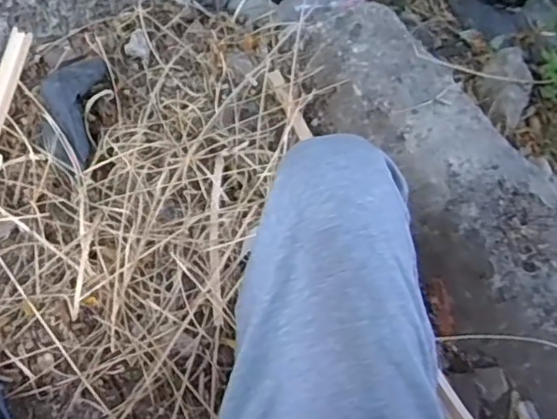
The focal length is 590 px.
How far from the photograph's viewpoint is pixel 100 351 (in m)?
0.847

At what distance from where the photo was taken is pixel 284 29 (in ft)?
3.502

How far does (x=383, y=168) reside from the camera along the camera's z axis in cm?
53.8

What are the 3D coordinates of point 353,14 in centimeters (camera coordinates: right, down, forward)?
(13.0, -34.6, 105.0)

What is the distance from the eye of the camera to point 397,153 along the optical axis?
3.157ft

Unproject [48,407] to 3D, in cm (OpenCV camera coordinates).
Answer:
(-32.6, 27.9, 81.7)

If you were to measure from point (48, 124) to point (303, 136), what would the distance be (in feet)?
1.390

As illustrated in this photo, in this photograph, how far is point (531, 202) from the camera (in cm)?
92.9

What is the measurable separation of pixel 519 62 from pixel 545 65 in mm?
124

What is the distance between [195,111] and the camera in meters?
0.980

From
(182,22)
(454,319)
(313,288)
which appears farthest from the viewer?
(182,22)

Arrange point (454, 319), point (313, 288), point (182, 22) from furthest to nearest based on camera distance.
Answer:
1. point (182, 22)
2. point (454, 319)
3. point (313, 288)

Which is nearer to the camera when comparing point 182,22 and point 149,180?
point 149,180

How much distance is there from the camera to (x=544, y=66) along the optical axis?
1355 millimetres

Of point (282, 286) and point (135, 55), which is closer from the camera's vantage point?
point (282, 286)

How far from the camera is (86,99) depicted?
36.83 inches

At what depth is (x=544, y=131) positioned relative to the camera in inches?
50.05

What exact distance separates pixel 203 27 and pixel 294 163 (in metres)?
0.641

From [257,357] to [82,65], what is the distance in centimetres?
60.0

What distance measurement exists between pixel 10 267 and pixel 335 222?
0.585 meters

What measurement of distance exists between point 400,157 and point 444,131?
0.076 meters

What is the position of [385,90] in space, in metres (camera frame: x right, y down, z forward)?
(0.172, -0.196, 0.986)

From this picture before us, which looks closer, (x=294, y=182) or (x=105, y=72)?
(x=294, y=182)
